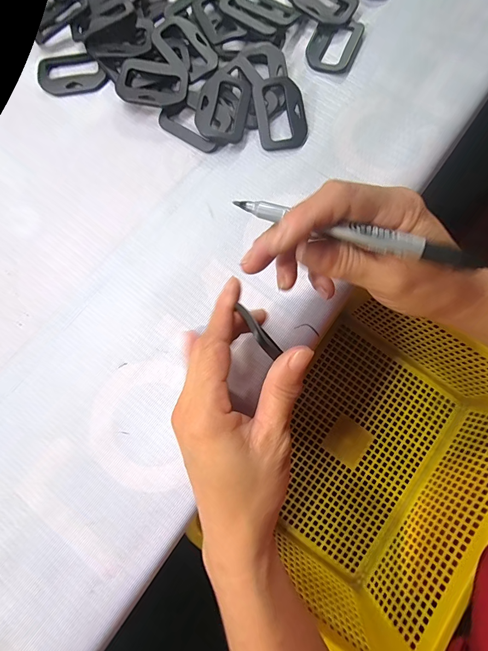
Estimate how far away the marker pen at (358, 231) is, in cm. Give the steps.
Edges: (234, 204), (484, 263)
True size parallel to the image plane ≈ 13.0 cm
Apparent size = √((484 − 234)² + (263 − 204)²) = 257 px
Focal length ≈ 330 px
Depth = focal length × true size ÷ apparent size = 330 × 13.0 ÷ 257 = 16.7 cm
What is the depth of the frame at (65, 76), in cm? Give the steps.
Edges: (37, 81), (105, 72)
True size parallel to the image plane ≈ 6.2 cm
Apparent size = √((105 − 37)² + (81 − 72)²) = 69 px
Depth = focal length × true size ÷ apparent size = 330 × 6.2 ÷ 69 = 29.7 cm
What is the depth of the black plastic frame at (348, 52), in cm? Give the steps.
Edges: (306, 48), (359, 48)
True size parallel to the image plane ≈ 4.9 cm
Apparent size = 359 − 306 = 53 px
Depth = focal length × true size ÷ apparent size = 330 × 4.9 ÷ 53 = 30.5 cm
